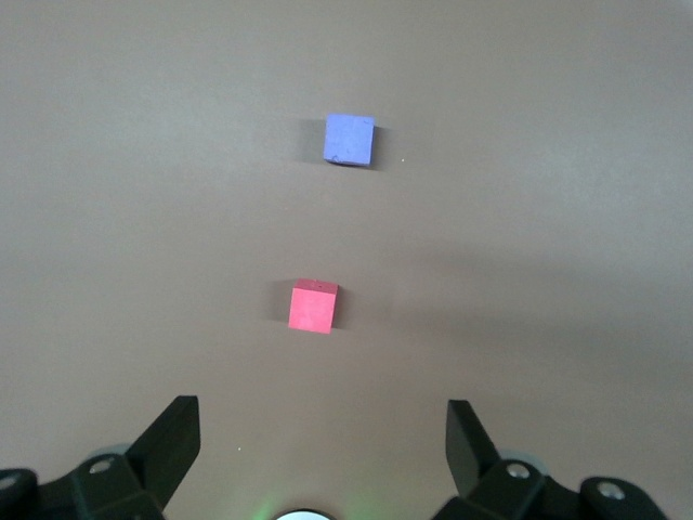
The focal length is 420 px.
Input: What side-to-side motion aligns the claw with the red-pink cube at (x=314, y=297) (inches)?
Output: 1.6 in left
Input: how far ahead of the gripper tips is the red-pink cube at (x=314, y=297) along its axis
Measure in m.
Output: ~0.421 m
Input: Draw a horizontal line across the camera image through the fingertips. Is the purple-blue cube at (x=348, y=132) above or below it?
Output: above
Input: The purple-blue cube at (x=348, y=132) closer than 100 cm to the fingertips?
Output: yes
